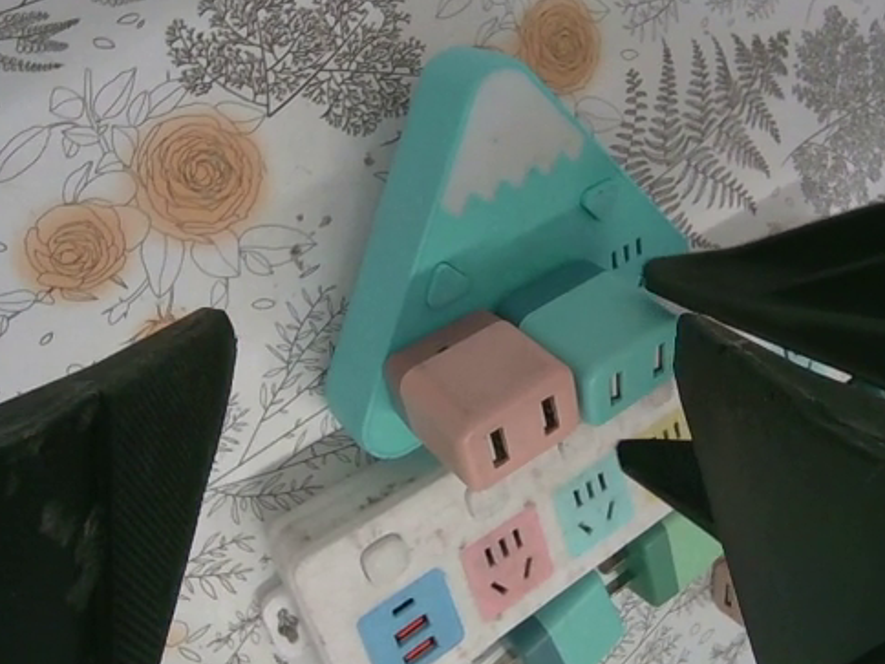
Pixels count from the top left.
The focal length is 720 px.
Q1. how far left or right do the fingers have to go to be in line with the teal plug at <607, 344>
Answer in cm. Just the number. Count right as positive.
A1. 4.6

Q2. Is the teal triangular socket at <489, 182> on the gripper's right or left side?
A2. right

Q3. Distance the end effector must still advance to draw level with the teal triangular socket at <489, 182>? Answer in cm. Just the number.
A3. 7.7

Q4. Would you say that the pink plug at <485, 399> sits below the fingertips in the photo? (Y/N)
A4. Y.

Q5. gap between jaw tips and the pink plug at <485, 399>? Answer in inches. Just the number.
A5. 2.1

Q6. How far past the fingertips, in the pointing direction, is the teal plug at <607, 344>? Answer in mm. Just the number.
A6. 30

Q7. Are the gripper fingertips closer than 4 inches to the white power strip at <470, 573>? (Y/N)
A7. N.

